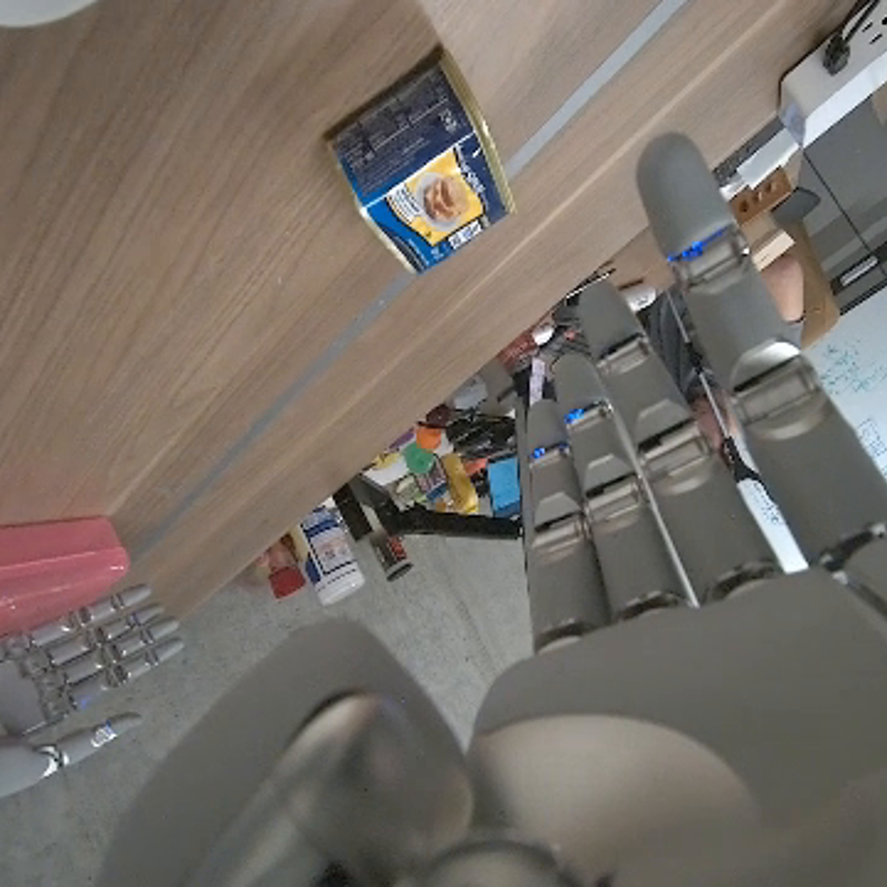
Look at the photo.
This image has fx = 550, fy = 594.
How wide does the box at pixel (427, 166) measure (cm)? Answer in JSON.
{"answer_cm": 8}
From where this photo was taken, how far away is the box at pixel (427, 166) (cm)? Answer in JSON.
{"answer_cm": 30}
